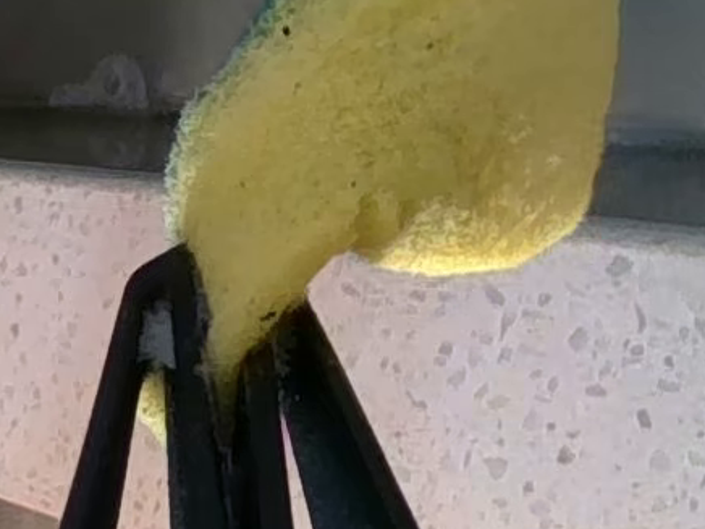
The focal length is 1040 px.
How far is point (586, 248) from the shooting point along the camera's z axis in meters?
0.226

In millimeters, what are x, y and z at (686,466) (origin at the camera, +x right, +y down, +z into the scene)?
(64, 40, 221)

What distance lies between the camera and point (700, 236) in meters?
0.221

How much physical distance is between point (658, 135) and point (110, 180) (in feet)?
0.752

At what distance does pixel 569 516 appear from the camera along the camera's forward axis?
0.231 metres

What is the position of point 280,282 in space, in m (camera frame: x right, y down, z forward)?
(-0.009, 0.002, 0.129)

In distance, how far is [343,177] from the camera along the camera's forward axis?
0.429 ft

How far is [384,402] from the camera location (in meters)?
0.247

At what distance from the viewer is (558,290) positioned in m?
0.229

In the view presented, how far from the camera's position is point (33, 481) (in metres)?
0.295

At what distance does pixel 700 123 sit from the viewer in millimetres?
416

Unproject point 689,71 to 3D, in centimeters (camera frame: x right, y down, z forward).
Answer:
(11.8, -6.9, 41.8)

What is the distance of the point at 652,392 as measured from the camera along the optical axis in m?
0.223
